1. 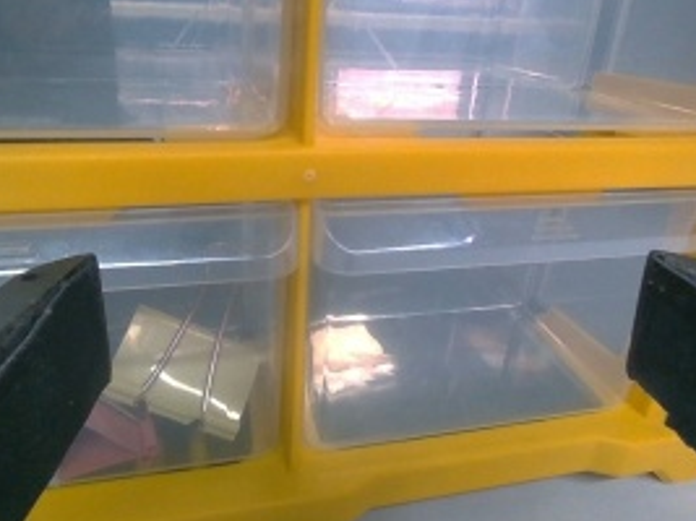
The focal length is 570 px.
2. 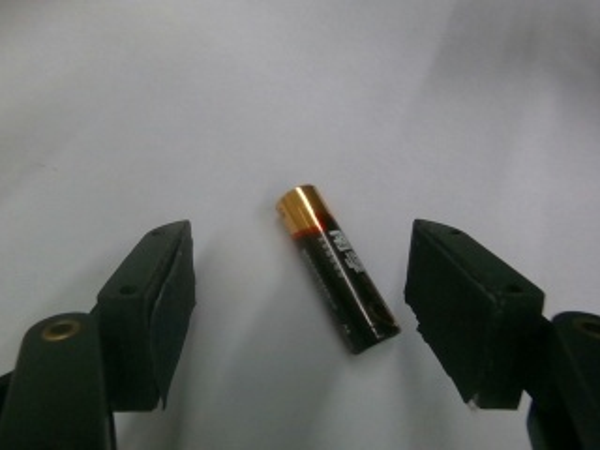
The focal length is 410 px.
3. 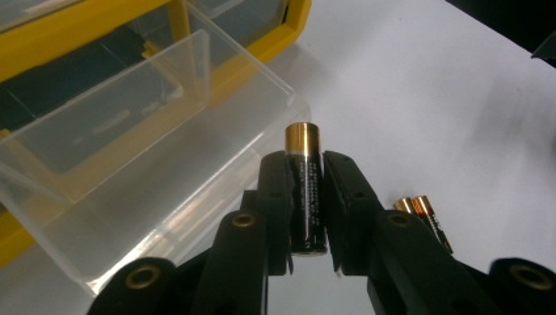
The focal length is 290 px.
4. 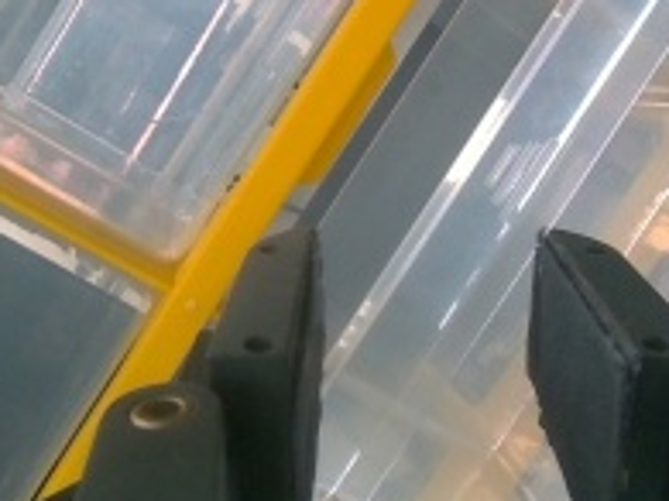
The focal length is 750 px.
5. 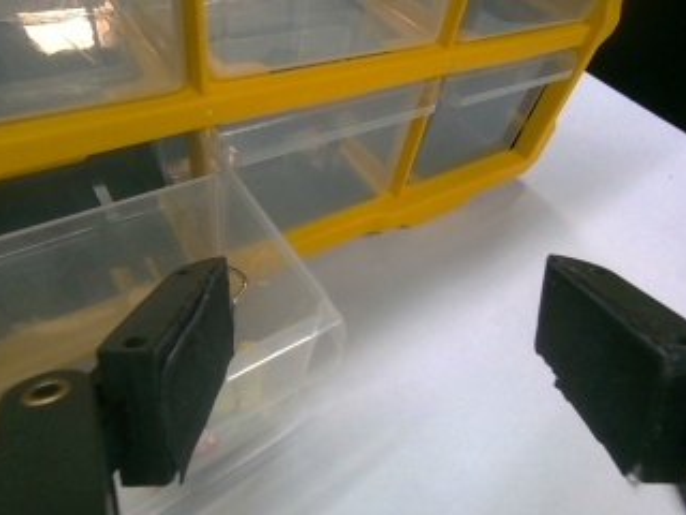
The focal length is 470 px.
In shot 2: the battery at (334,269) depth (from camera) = 11.4cm
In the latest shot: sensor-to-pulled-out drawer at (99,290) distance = 18.5cm
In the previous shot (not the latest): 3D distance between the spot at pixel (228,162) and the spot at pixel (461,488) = 10.6cm
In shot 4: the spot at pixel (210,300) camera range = 18.8cm
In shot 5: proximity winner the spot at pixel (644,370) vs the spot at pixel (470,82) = The spot at pixel (644,370)
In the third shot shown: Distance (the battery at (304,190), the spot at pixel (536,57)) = 28.0cm
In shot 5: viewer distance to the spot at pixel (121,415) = 6.7cm
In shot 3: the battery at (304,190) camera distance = 9.0cm
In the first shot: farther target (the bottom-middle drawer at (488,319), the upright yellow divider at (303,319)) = The bottom-middle drawer
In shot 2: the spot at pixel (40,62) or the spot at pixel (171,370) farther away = The spot at pixel (40,62)
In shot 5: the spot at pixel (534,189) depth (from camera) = 36.3cm
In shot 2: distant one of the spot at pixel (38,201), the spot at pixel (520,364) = The spot at pixel (38,201)
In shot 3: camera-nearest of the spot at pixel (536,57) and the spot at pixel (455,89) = The spot at pixel (536,57)
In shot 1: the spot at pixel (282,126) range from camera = 12.1cm
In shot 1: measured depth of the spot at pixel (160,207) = 11.6cm
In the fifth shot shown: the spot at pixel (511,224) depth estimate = 33.1cm
